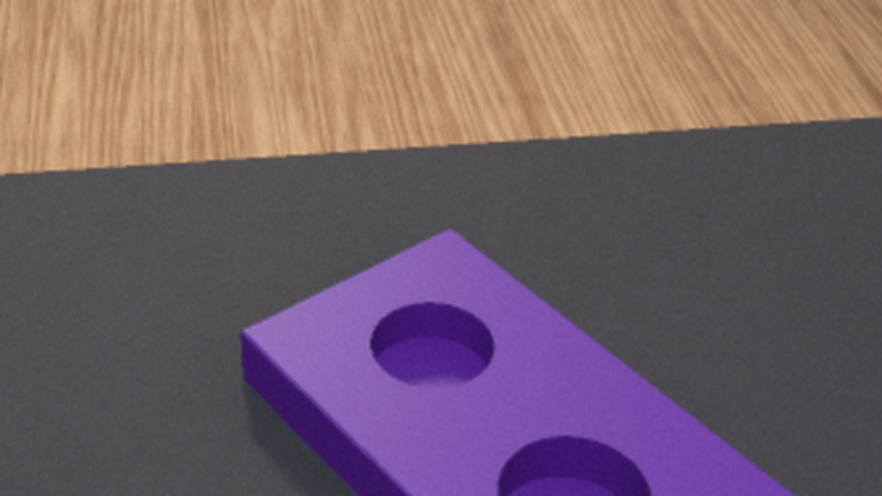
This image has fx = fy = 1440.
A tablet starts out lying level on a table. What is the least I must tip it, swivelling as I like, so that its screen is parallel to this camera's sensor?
About 51 deg.
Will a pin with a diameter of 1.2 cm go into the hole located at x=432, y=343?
Yes.
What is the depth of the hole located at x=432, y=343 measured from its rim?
About 1.0 cm.
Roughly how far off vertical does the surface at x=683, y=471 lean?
About 90 deg.
